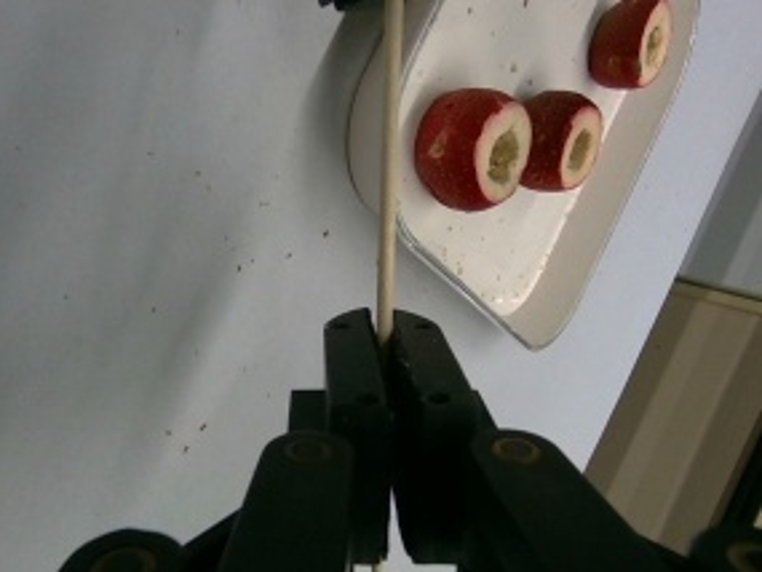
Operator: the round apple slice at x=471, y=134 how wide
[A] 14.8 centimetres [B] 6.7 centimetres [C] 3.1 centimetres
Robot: [C] 3.1 centimetres
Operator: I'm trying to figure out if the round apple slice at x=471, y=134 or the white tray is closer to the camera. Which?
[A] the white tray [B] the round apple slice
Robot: [B] the round apple slice
